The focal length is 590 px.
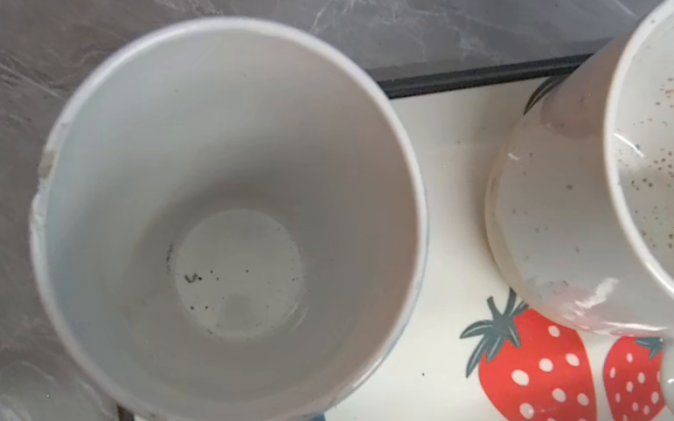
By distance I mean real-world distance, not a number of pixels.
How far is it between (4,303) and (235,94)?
0.425ft

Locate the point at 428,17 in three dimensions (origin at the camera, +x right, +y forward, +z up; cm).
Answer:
(3.9, 26.1, 7.5)

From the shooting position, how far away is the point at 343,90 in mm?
137

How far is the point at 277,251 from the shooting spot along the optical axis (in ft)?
0.72

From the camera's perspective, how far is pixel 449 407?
0.738 feet

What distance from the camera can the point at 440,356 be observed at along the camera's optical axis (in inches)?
9.00

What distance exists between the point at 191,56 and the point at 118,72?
1.6 centimetres

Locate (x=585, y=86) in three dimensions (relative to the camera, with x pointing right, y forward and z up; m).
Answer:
(0.069, 0.169, 0.031)

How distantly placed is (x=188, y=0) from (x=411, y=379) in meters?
0.17

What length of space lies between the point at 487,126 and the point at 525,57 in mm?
40

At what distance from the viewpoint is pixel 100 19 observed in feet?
0.79

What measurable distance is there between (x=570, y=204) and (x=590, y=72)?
0.119 ft

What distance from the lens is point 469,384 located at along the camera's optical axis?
0.748ft

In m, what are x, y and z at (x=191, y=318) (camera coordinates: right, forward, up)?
(-0.053, 0.210, -0.037)

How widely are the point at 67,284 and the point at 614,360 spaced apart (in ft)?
0.70

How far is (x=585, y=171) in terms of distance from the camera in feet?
0.52

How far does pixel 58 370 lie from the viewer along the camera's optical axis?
21.0 centimetres

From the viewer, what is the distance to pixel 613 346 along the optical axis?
24.1cm
